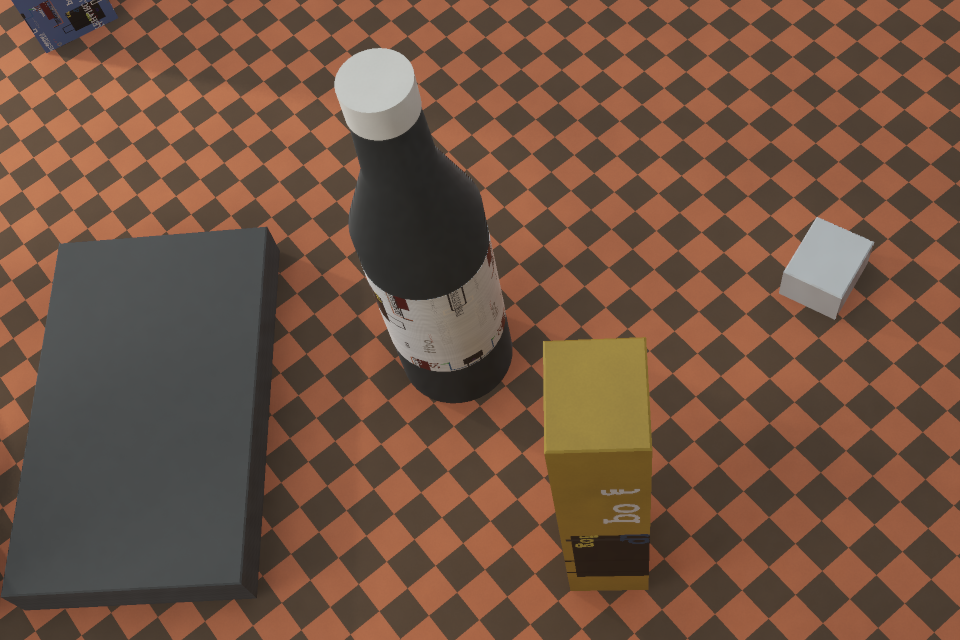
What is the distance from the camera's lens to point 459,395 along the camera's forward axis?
0.62 metres

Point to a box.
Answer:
(600, 459)

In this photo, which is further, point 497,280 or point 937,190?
point 937,190

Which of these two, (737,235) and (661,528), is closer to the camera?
(661,528)

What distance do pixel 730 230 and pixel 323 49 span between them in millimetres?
282

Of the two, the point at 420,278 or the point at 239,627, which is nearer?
the point at 420,278

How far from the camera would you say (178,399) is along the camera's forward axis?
621 mm

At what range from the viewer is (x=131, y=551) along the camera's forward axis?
1.919 ft

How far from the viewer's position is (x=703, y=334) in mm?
634

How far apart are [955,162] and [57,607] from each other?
0.53m

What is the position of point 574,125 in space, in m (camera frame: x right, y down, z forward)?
(0.056, -0.115, 0.706)

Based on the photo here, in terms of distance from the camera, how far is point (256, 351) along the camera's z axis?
62.8 centimetres

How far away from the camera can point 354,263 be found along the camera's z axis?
67.9 centimetres

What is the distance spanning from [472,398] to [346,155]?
18.0 centimetres

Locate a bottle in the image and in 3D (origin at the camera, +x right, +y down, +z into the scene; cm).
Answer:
(421, 236), at (-2.4, -3.5, 49.7)

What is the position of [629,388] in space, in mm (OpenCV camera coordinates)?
(53, 24, 423)

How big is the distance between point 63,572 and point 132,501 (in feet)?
0.15

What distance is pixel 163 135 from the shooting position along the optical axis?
0.74 meters

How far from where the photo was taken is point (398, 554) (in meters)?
0.60
